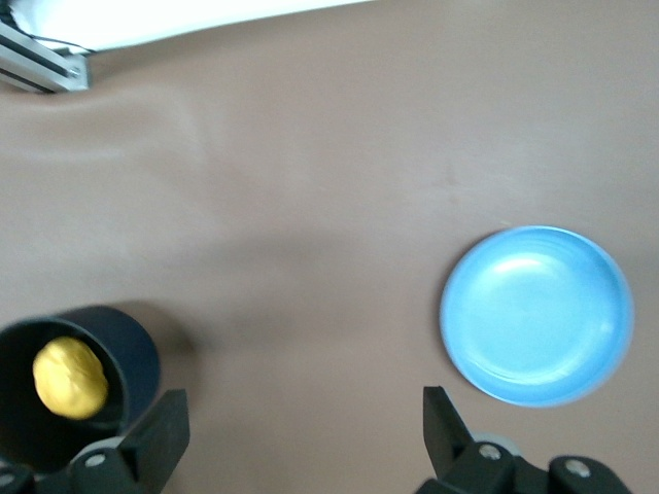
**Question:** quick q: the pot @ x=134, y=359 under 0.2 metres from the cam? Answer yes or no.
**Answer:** no

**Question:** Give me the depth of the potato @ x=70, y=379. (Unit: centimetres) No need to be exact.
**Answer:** Around 44 centimetres.

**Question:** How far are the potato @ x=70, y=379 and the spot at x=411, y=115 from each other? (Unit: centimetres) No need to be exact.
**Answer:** Best guess: 48 centimetres.

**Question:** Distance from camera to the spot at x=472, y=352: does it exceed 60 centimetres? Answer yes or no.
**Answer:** no

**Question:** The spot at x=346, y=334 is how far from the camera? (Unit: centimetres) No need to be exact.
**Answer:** It's 47 centimetres away.

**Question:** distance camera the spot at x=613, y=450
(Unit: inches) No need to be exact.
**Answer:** 18 inches.

